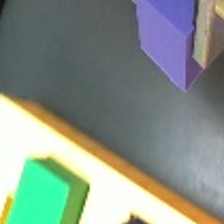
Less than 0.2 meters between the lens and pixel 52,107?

no

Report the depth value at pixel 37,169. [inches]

approx. 9.3 inches

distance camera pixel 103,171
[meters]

approx. 0.247 meters

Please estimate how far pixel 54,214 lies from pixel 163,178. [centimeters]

approx. 9.8 centimeters

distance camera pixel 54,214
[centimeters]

approx. 22.9 centimeters

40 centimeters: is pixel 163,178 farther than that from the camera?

no

